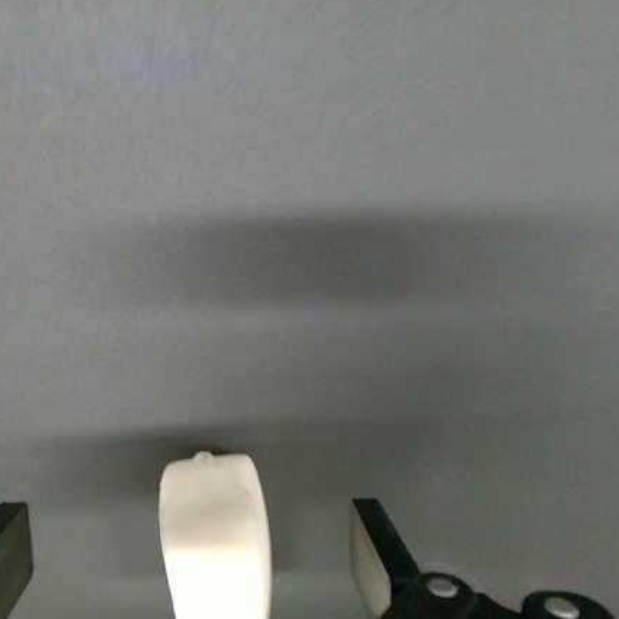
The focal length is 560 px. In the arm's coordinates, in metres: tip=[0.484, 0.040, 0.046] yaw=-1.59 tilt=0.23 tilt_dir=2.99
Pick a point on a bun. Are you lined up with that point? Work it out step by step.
Bun: at (216, 548)
Going straight down, the gripper lands at: (198, 491)
Gap right in the image ≈ 0.006 m
Gap up in the image ≈ -0.012 m
Image right, in the arm's axes = (cos(yaw), sin(yaw)) = (cos(-1.59), sin(-1.59)) = (-0.019, -1.000)
Image up, in the arm's axes = (-sin(yaw), cos(yaw)) = (1.000, -0.019)
Move = gap right * image right + gap up * image up = 0.006 * (-0.019, -1.000) + (-0.012) * (1.000, -0.019) = (-0.012, -0.006) m
Goal = tip + move = (0.484, 0.040) + (-0.012, -0.006) = (0.472, 0.034) m
Distance to move = sqrt((-0.012)^2 + (-0.006)^2) = 0.013 m
Lined up (within 0.02 m)? 0.013 < 0.02, so yes
